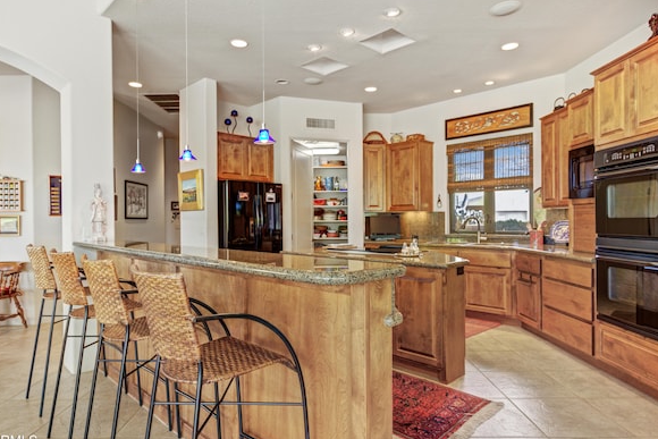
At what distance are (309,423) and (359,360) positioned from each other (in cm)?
39

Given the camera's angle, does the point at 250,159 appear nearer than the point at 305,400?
No

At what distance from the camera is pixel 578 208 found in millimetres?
4001

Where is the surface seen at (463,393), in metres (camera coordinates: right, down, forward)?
(0.97, 1.25, 2.82)

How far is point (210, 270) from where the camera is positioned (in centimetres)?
209

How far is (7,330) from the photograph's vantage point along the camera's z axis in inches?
177

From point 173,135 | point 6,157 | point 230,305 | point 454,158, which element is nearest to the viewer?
point 230,305

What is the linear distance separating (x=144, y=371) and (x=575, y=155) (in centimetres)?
432

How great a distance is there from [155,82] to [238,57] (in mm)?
1509

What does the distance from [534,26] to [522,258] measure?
2371 mm

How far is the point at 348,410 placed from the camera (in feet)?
4.84

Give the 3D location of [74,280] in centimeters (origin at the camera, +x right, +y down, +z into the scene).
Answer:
(-153, 37, 230)

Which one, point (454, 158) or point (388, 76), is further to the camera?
point (454, 158)

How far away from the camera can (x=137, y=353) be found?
2750 millimetres

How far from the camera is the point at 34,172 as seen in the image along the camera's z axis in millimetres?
4821

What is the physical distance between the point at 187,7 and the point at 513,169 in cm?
438

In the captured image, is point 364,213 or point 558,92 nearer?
point 558,92

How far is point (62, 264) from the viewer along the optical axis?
2345 mm

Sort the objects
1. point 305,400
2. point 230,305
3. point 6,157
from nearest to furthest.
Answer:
point 305,400, point 230,305, point 6,157

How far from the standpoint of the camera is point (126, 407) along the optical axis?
2.62m

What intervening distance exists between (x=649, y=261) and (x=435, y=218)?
11.4ft

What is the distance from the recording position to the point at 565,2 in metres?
3.29

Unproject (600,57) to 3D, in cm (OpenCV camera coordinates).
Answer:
(292, -175, 427)
